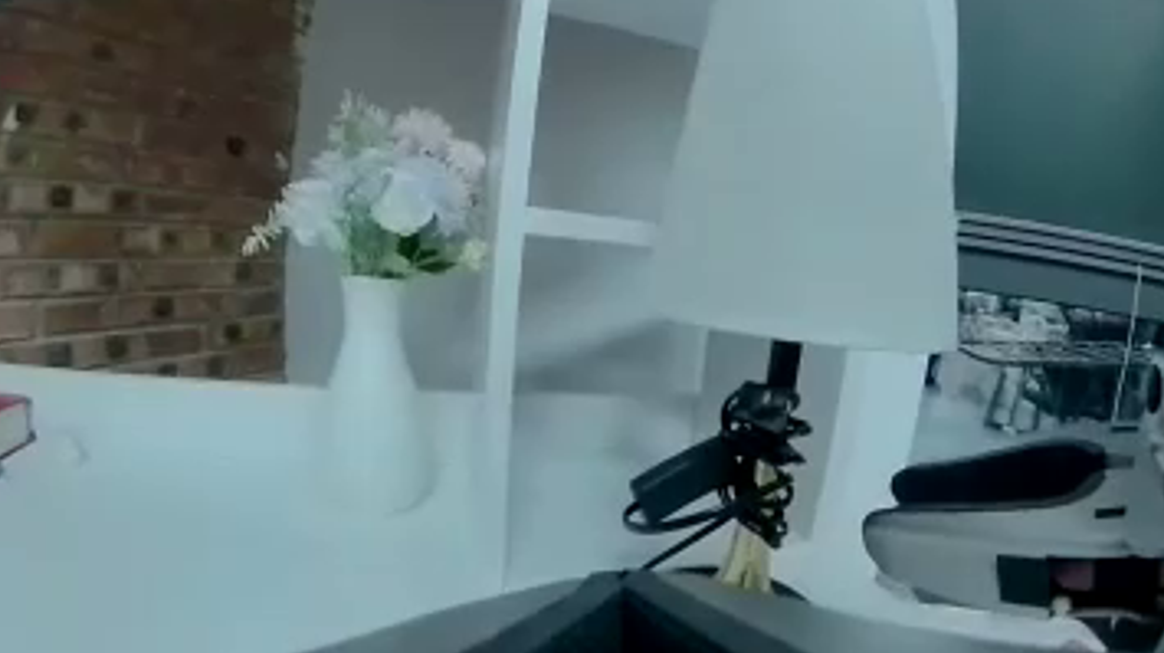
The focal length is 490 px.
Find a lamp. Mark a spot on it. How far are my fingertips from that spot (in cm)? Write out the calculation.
Where the fingertips would meet: pixel (644, 545), depth ~ 11.0 cm
Lamp: pixel (801, 162), depth ~ 17.3 cm
Ahead = object depth - fingertip depth = 17.3 - 11.0 = 6.3 cm
Right of the fingertips ~ 6.3 cm
Down from the fingertips ~ -11.1 cm
Distance = sqrt(ahead**2 + right**2 + down**2) = sqrt(6.3**2 + 6.3**2 + (-11.1)**2) = 14.2 cm
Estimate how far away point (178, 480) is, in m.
0.360
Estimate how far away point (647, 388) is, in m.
0.672
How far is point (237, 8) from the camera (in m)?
0.680
